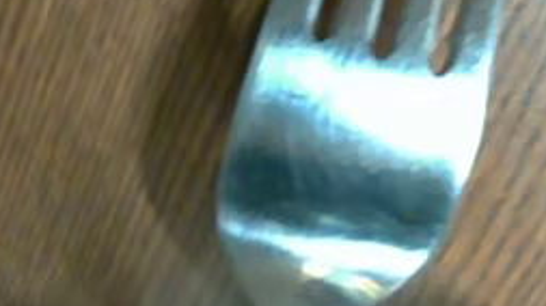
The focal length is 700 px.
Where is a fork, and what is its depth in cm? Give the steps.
Location: (355, 136)
Edges: (237, 112), (465, 184)
Size in pixels = √((465 − 237)² + (184 − 112)²) = 239 px
Actual size ≈ 2.7 cm
Distance from the camera = focal length × actual size ÷ size in pixels = 700 × 2.7 ÷ 239 = 7.9 cm
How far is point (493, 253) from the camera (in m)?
0.10
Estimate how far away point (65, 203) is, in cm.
9.6
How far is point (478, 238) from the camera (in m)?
0.10
